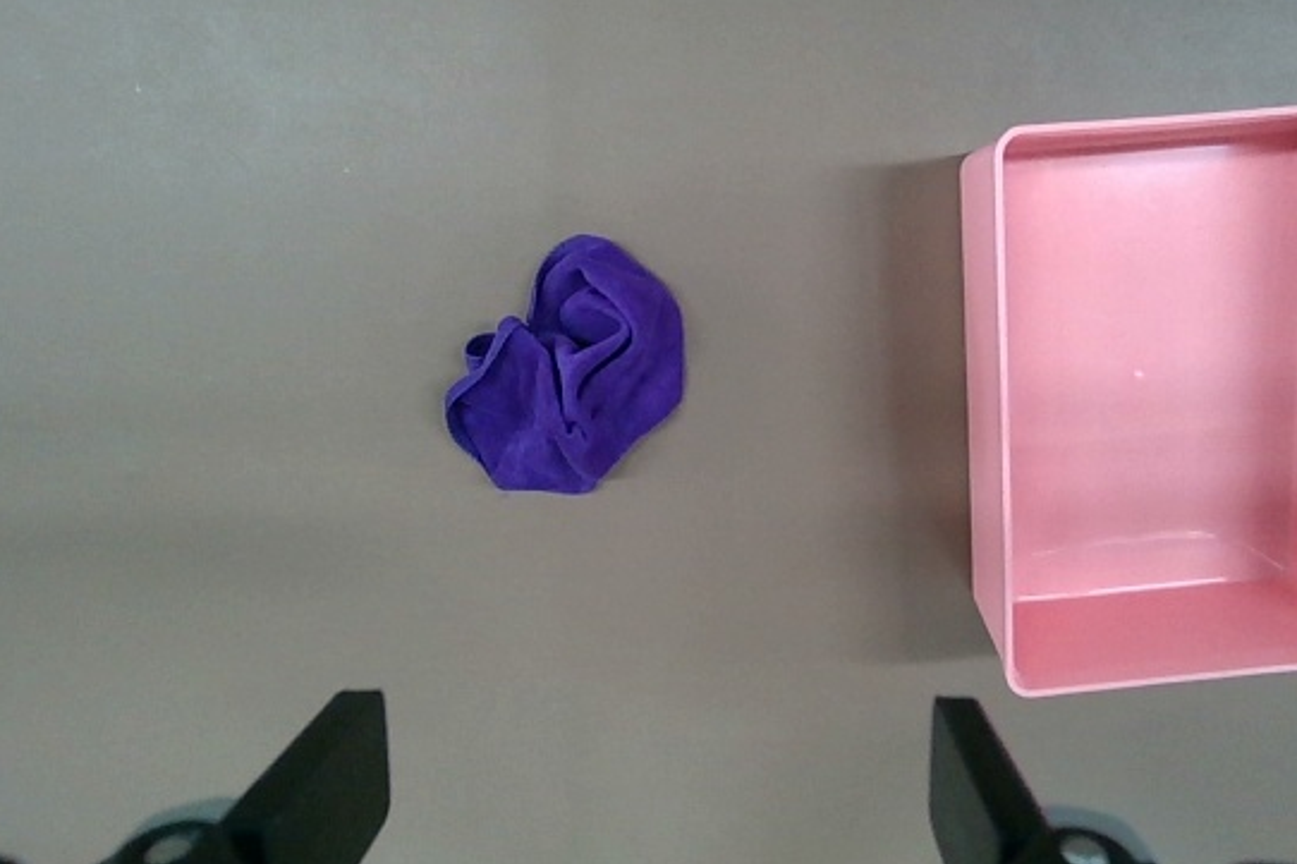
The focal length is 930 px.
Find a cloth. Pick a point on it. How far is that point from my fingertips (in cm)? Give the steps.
Where the fingertips would meet: at (670, 716), depth ≈ 16.4 cm
Cloth: at (563, 388), depth ≈ 55.1 cm
Ahead = object depth − fingertip depth = 55.1 − 16.4 = 38.7 cm
Right of the fingertips ≈ -8.9 cm
Down from the fingertips ≈ -5.4 cm
Straight-line distance = √(ahead² + right² + down²) = √(38.7² + (-8.9)² + (-5.4)²) = 40.1 cm
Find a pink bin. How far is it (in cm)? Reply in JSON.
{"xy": [1200, 293], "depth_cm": 58.6}
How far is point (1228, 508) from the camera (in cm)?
61.4
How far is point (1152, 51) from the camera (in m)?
0.561
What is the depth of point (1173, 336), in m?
0.591
